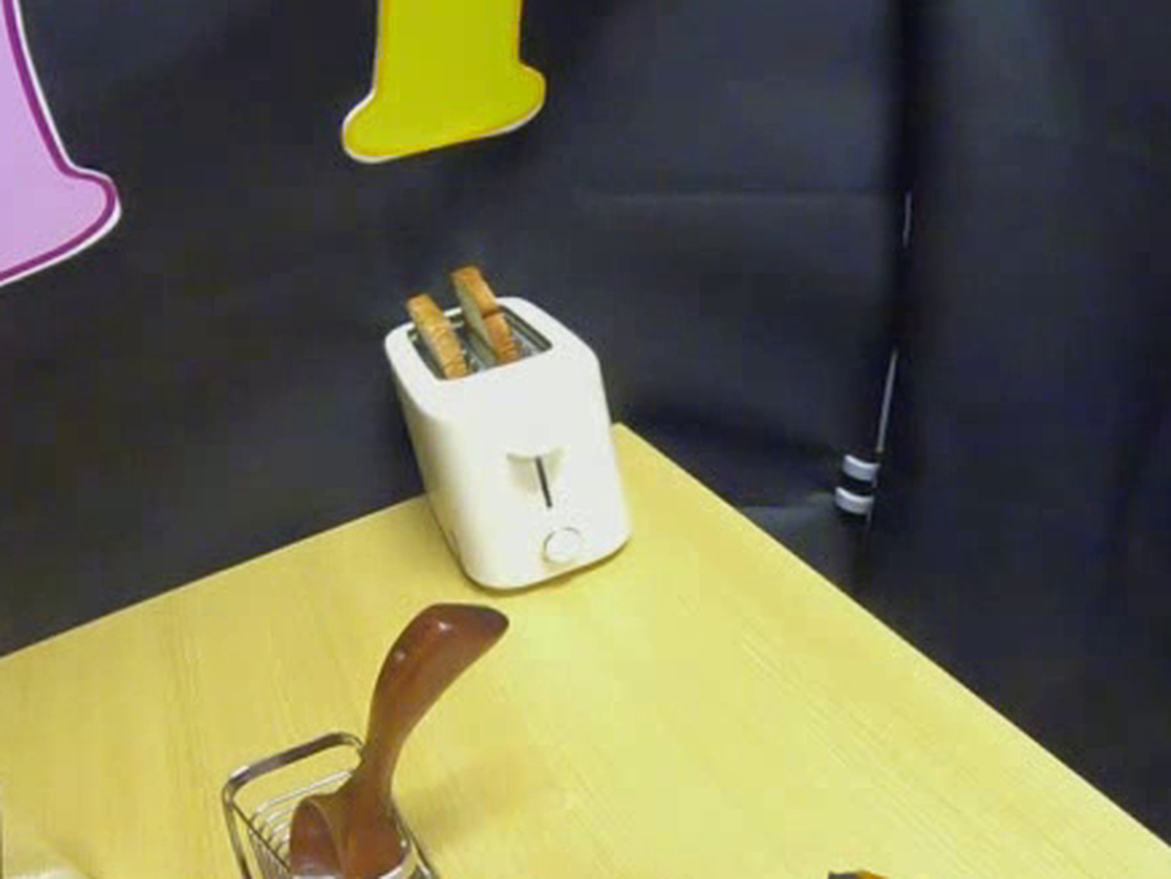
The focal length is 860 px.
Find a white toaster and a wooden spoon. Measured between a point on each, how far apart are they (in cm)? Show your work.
White toaster: pixel (518, 440), depth ≈ 52.9 cm
Wooden spoon: pixel (405, 711), depth ≈ 30.4 cm
Offset in the image plane ≈ 14.2 cm
Depth offset = 52.9 - 30.4 = 22.5 cm
Distance = √(offset in the image plane² + depth offset²) = √(14.2² + 22.5²) = 26.6 cm
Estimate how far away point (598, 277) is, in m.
0.68
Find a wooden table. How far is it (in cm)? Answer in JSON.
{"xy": [676, 724], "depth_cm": 47.6}
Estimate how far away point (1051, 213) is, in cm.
52.9
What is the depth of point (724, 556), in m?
0.60
